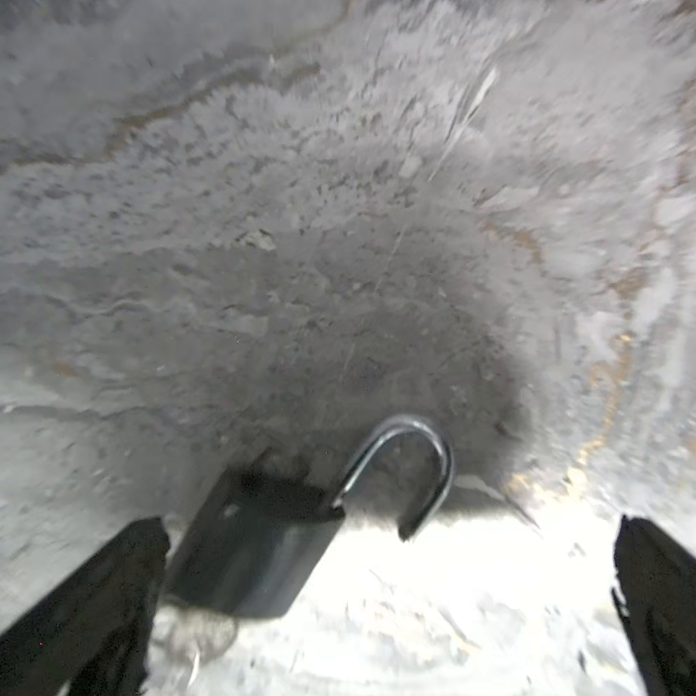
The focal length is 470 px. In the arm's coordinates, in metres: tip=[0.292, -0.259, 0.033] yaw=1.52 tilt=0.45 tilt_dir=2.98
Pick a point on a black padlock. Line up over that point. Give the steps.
Black padlock: at (265, 527)
Going straight down, the gripper lands at: (383, 493)
Error right in the picture ≈ -0.027 m
Error up in the picture ≈ 0.000 m
Picture right, in the arm's axes = (cos(yaw), sin(yaw)) = (cos(1.52), sin(1.52)) = (0.051, 0.999)
Picture up, in the arm's axes = (-sin(yaw), cos(yaw)) = (-0.999, 0.051)
Move = error right × picture right + error up × picture up = -0.027 × (0.051, 0.999) + 0.000 × (-0.999, 0.051) = (-0.001, -0.027) m
New position = tip + move = (0.292, -0.259) + (-0.001, -0.027) = (0.291, -0.286) m
Distance to move = √((-0.001)² + (-0.027)²) = 0.027 m
Lined up already (within 0.02 m)? 0.027 ≥ 0.02, so no
